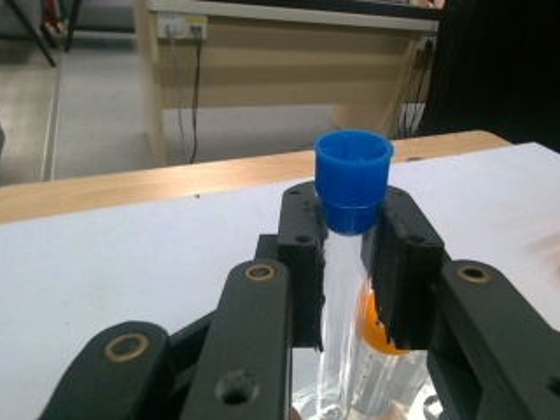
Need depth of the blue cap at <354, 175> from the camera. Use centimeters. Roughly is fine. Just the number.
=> 9
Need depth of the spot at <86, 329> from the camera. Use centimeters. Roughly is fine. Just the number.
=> 26
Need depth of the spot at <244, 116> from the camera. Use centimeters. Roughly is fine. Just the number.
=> 242
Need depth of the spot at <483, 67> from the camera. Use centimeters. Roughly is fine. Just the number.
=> 135
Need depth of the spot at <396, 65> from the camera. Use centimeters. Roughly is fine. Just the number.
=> 181
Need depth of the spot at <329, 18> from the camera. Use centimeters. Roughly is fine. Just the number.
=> 148
